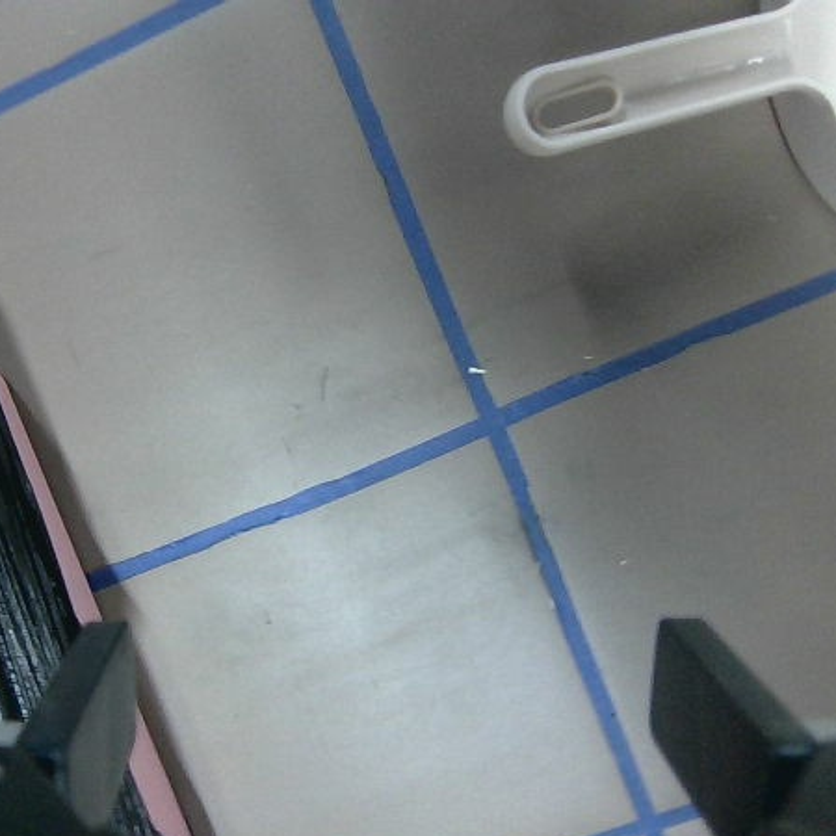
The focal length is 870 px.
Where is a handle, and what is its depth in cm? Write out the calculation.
Position in the image: (584, 101)
Opposite edges: (506, 121), (792, 47)
Apparent size = √((792 - 506)² + (121 - 47)²) = 295 px
Real size ≈ 13.0 cm
Distance = focal length × real size / apparent size = 870 × 13.0 / 295 = 38.3 cm
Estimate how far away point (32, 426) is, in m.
0.43
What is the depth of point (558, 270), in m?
0.41
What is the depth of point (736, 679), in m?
0.12
